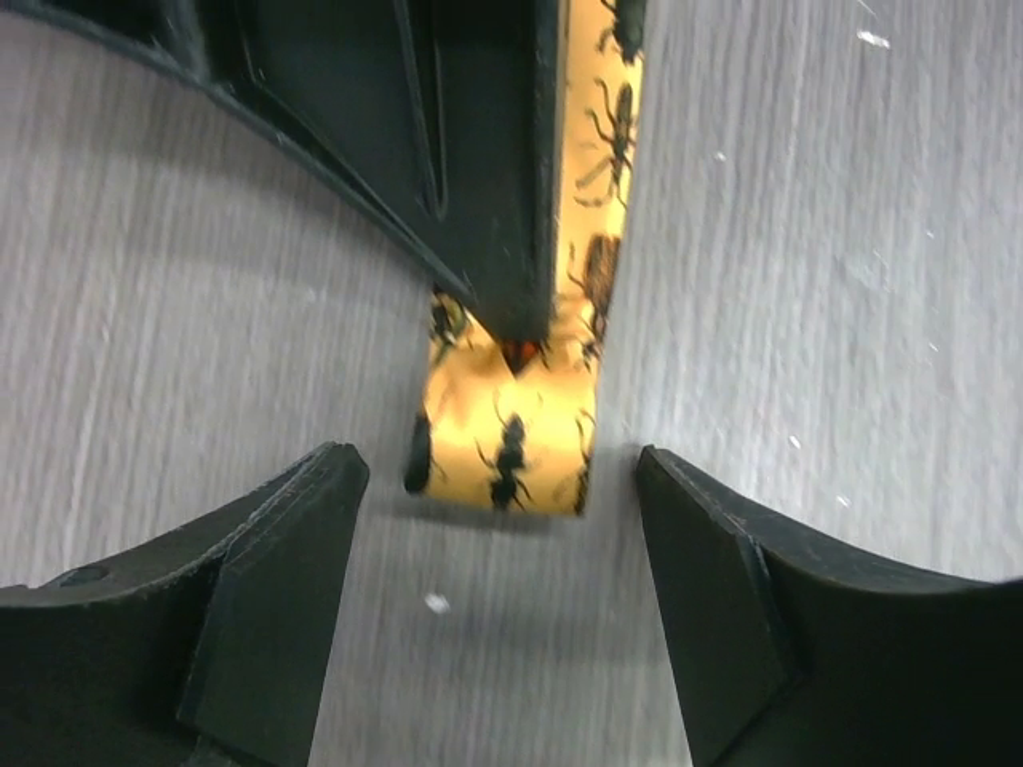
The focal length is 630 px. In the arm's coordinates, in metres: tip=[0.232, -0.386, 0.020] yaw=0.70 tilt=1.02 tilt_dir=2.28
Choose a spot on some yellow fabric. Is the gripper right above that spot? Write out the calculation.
Yellow fabric: at (509, 435)
Spot straight below the gripper: (498, 463)
Offset right in the picture ~ 0.002 m
Offset up in the picture ~ 0.006 m
Picture right, in the arm's axes = (cos(yaw), sin(yaw)) = (cos(0.70), sin(0.70)) = (0.765, 0.644)
Picture up, in the arm's axes = (-sin(yaw), cos(yaw)) = (-0.644, 0.765)
Move = offset right * picture right + offset up * picture up = 0.002 * (0.765, 0.644) + 0.006 * (-0.644, 0.765) = (-0.002, 0.006) m
New position = tip + move = (0.232, -0.386) + (-0.002, 0.006) = (0.230, -0.380) m
Length of the move = sqrt((-0.002)**2 + 0.006**2) = 0.006 m
Lined up (within 0.02 m)? 0.006 < 0.02, so yes
